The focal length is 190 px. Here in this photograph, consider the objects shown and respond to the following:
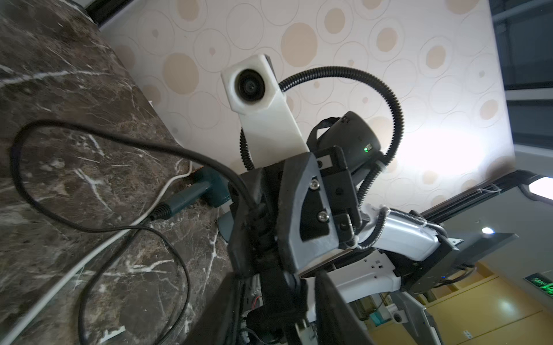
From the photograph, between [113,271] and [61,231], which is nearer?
[61,231]

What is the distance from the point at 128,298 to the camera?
0.825ft

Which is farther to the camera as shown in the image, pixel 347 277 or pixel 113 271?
pixel 347 277

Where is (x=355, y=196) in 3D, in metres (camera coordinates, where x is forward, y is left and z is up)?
(0.153, -0.064, -0.018)

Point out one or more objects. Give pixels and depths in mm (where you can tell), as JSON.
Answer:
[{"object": "green dryer", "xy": [203, 191], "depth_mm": 476}, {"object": "black cord", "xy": [119, 139]}]

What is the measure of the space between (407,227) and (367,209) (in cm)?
8.2

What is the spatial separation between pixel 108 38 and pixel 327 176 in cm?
72.0

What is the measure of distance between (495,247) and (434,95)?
44.7 centimetres

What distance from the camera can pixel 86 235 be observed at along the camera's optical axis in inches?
9.50

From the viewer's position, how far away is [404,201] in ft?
2.295

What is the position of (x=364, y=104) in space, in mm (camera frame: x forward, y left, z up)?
(600, -281, 197)

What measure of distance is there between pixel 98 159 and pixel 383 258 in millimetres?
537

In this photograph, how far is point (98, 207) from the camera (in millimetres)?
270

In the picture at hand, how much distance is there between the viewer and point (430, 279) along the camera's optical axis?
356 mm

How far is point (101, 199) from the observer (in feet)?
0.918

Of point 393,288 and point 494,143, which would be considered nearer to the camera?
point 393,288

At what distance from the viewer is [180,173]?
0.487 metres

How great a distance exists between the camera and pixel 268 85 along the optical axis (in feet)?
0.446
